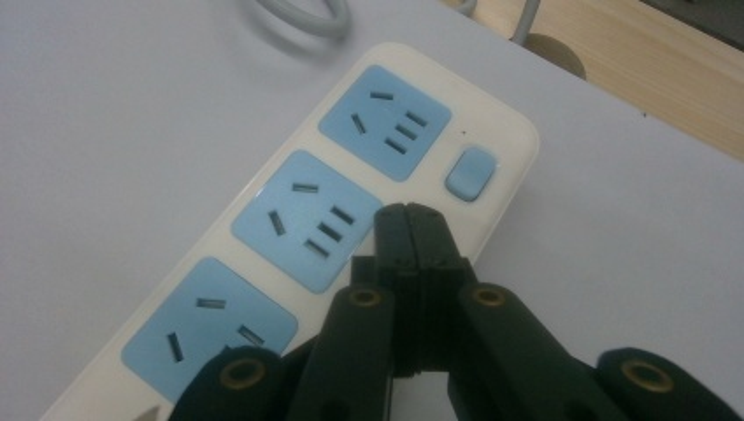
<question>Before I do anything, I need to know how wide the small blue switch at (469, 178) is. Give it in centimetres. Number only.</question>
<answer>1.2</answer>
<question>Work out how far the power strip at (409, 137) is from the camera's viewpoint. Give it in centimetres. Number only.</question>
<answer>12.6</answer>
